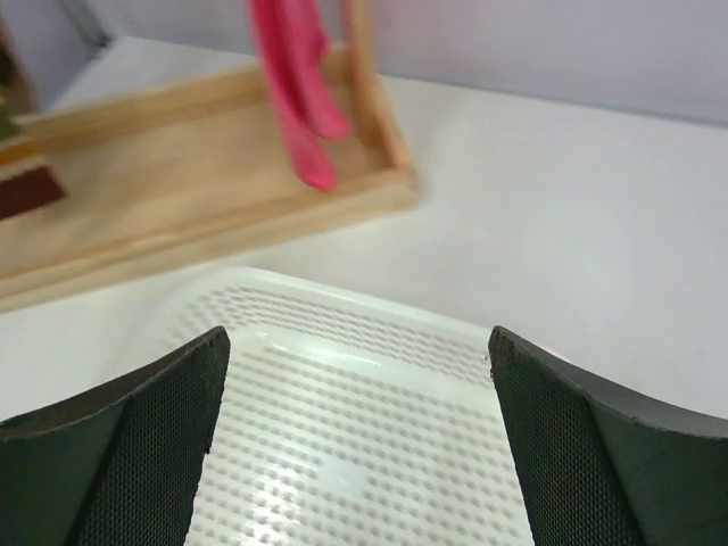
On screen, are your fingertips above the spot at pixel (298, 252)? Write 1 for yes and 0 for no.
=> 0
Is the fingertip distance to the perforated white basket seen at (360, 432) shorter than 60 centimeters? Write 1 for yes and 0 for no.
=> 1
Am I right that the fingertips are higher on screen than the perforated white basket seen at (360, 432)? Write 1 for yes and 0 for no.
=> 1
